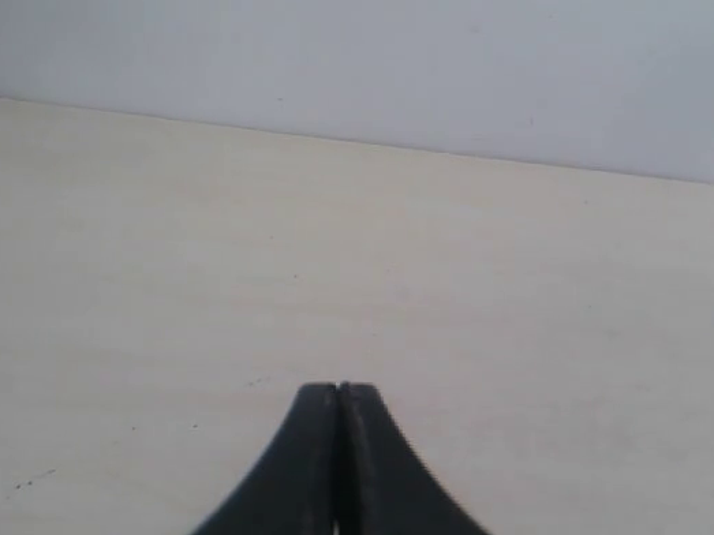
**Question:** From where this photo was taken, how far away is the worktop at pixel <109, 229>? (in centimetres) Leave out the unit.
**Answer:** 48.6

**Question:** Measure how far the spot at <432, 33> and the worktop at pixel <109, 229> are from each other. (in centimetres) Leave out the unit.
**Answer:** 34.3

**Question:** Estimate how far from the lens the spot at <228, 522> is. (in centimetres) Leave out the unit.
**Answer:** 7.4

**Question:** From the spot at <228, 522>, how far is the spot at <421, 14>? (in centimetres) Leave out the unit.
**Answer:** 60.1

**Question:** Need depth of the spot at <522, 391> from the camera. (in centimetres) Leave out the unit.
**Answer:** 40.6

